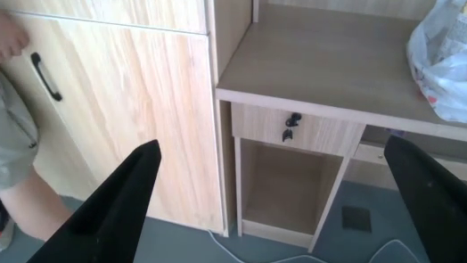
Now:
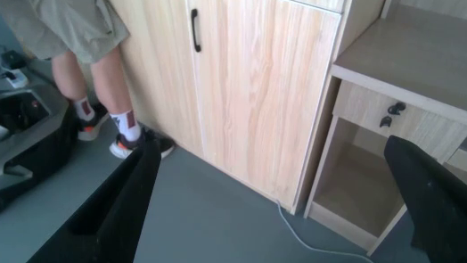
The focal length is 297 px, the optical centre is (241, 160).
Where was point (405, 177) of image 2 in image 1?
on the gripper
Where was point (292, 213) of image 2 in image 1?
[226, 235]
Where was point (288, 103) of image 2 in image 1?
[183, 136]
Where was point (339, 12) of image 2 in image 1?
[204, 33]
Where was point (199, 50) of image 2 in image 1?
[59, 98]
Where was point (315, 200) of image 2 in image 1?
[244, 217]
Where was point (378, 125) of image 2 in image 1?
[281, 138]
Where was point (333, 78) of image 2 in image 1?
[221, 101]
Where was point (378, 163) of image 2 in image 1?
[293, 158]
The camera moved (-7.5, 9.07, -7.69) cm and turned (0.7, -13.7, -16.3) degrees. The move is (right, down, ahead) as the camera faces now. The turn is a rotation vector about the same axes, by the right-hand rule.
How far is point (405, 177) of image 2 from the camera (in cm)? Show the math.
Match in image 1: it moves with the camera, so can't triangulate
Depth: about 11.4 cm
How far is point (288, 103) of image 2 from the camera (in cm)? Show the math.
Match in image 1: (183, 136)
Lens distortion: small
Without the rotation = (183, 136) rotated by (-0.7, 13.7, 16.3) degrees = (262, 135)
Disparity in y = 135 - 103 = 32 px
Pixels from centre = 135 - 160 = -25 px
Depth = (focal length * move down - pixels from centre * move ahead) / disparity = (297 * 9.07 - (-25) * (-7.69)) / 32 = (2693.79 - 192.25) / 32 = 2501.54 / 32 = 78.2 cm
